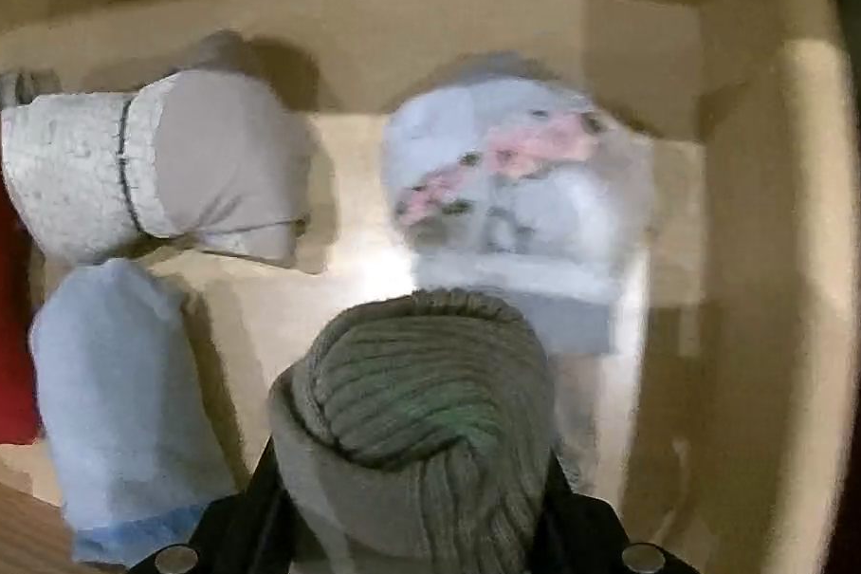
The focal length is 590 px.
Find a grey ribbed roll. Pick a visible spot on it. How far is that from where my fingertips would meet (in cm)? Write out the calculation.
Where the fingertips would meet: at (412, 457), depth ≈ 12.9 cm
Grey ribbed roll: at (413, 423), depth ≈ 9.4 cm
Ahead = object depth - fingertip depth = 9.4 - 12.9 = -3.5 cm
Right of the fingertips ≈ 0.0 cm
Down from the fingertips ≈ -1.6 cm
Straight-line distance = sqrt(ahead^2 + right^2 + down^2) = sqrt((-3.5)^2 + 0.0^2 + (-1.6)^2) = 3.8 cm
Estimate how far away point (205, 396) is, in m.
0.201
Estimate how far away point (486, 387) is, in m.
0.095
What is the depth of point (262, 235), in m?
0.185
